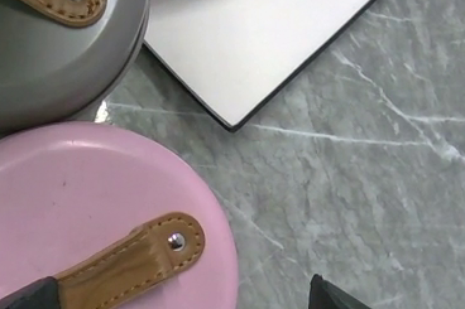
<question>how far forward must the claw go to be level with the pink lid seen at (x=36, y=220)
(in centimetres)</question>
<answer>1.8 centimetres</answer>
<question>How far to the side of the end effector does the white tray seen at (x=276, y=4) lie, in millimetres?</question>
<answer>Right 57 millimetres</answer>
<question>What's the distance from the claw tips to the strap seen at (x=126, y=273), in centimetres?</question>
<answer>1.7 centimetres</answer>
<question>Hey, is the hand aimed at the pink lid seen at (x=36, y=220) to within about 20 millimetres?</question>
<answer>No</answer>
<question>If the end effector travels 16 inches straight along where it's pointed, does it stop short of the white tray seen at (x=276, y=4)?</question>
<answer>No</answer>
